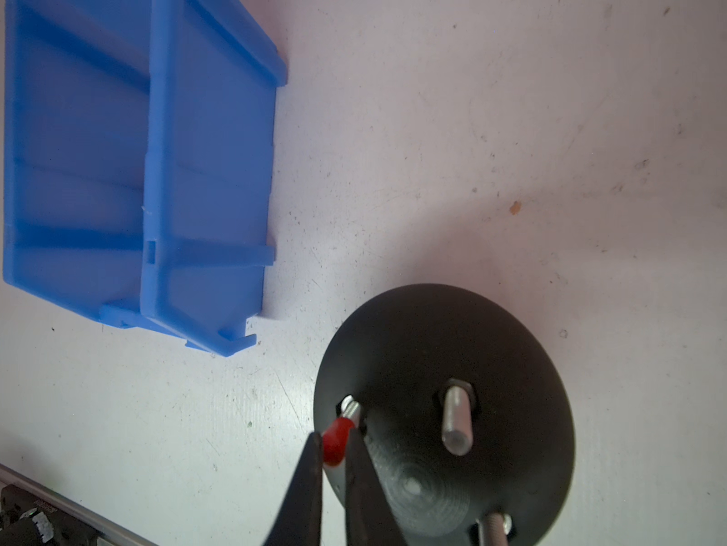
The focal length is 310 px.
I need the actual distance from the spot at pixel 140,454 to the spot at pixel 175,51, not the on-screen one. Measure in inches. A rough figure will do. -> 15 in
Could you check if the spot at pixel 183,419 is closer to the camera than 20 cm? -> nope
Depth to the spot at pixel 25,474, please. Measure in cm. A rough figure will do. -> 39 cm
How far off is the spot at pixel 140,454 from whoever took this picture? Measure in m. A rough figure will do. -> 0.32 m
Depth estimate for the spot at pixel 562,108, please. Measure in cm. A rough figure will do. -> 19 cm
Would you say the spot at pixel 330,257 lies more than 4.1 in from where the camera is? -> yep
